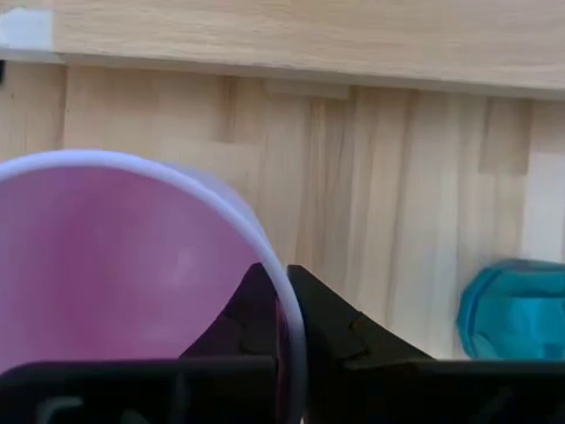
Prompt: Tell me the distance from the viewpoint to the spot at (297, 238). (in inches)
Response: The camera is 7.3 inches from the spot at (297, 238).

Prompt: Tell me the distance from the viewpoint to the spot at (284, 295). (in inches)
Response: The camera is 3.1 inches from the spot at (284, 295).

Prompt: Tell me the distance from the viewpoint to the spot at (545, 21). (in inches)
Response: The camera is 6.2 inches from the spot at (545, 21).

Prompt: Tell me the distance from the viewpoint to the spot at (121, 207). (in inches)
Response: The camera is 5.2 inches from the spot at (121, 207).

Prompt: Tell me the distance from the viewpoint to the spot at (265, 280). (in inches)
Response: The camera is 3.6 inches from the spot at (265, 280).

Prompt: Tell me the distance from the viewpoint to the spot at (131, 325). (in inches)
Response: The camera is 5.5 inches from the spot at (131, 325).

